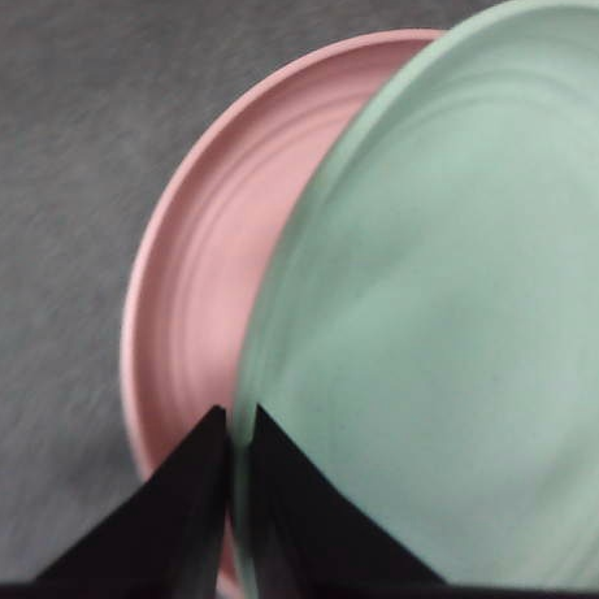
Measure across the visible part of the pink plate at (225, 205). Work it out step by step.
Real span ≈ 13.8 cm
Edges: (127, 425), (341, 41)
Span in pixels = √((341 − 127)² + (425 − 41)²) = 440 px
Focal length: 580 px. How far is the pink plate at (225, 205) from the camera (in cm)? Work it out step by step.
Distance from the camera = focal length × real span ÷ span in pixels = 580 × 13.8 ÷ 440 = 18.2 cm
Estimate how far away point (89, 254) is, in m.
0.203
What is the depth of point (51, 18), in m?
0.202
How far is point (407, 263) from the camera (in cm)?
11.8
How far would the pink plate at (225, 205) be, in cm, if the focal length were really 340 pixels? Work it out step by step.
Distance from the camera = focal length × real span ÷ span in pixels = 340 × 13.8 ÷ 440 = 10.7 cm
